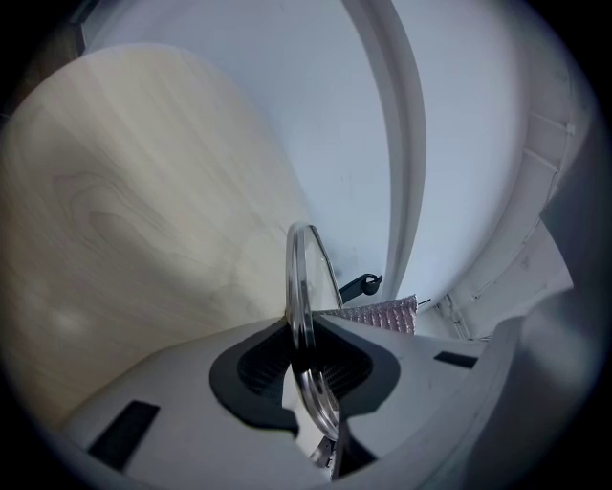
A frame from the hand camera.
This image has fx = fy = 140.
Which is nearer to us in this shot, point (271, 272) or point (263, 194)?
point (271, 272)

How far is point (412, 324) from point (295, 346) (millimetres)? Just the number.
80

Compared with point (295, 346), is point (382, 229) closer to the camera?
No

